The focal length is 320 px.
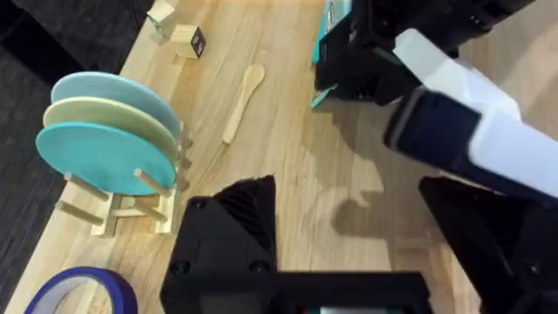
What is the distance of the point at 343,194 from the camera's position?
31.3cm

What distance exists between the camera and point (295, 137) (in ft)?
1.14

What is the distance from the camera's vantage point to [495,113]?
0.416ft

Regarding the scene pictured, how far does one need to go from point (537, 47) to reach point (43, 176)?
171.9cm

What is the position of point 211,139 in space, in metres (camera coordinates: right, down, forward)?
(-0.074, -0.023, 0.361)

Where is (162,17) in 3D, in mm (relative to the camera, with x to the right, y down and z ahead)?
(-149, -187, 416)

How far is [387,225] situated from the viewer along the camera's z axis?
295 mm

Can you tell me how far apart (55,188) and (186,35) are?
1.33m

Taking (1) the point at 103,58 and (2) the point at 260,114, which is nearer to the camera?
(2) the point at 260,114

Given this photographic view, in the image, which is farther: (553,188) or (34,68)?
(34,68)

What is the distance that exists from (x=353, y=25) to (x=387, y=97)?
8.9 cm

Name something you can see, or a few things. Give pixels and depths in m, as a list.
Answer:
- wooden spoon (242, 99): 0.374 m
- purple tape roll (78, 292): 0.308 m

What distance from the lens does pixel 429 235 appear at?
286 mm

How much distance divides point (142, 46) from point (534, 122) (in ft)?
1.56

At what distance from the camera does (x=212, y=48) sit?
1.383 feet

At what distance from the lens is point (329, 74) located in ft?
0.94

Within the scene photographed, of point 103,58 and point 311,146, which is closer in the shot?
point 311,146

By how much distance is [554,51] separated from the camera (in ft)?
1.15
